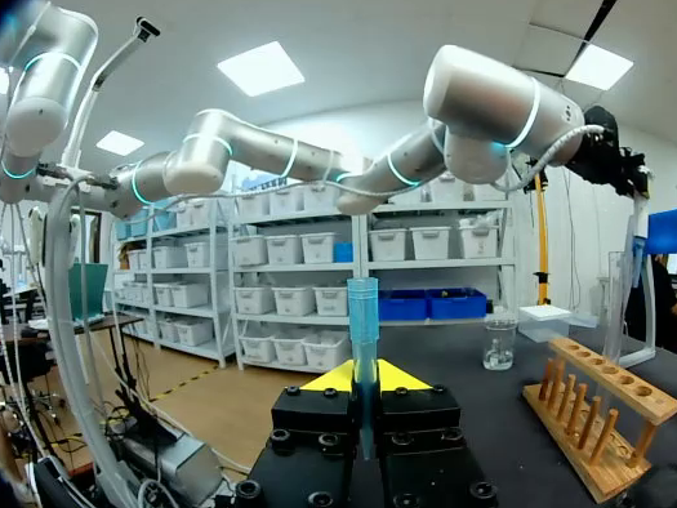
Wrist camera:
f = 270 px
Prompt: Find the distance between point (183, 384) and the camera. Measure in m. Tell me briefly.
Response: The distance from the camera to point (183, 384) is 1.86 metres.

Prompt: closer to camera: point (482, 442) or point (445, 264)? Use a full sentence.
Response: The nearer to the camera, of point (482, 442) and point (445, 264), is point (482, 442).

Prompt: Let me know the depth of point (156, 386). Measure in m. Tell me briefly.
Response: The camera depth at point (156, 386) is 1.75 metres.

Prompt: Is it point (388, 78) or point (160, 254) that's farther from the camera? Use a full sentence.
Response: Between point (388, 78) and point (160, 254), the one lying at greater depth is point (160, 254).

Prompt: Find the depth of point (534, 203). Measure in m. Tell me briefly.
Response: In camera coordinates, point (534, 203) has a depth of 2.03 metres.

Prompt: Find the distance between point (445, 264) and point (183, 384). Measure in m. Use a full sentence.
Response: Measured point to point, point (445, 264) and point (183, 384) are 2.34 metres apart.

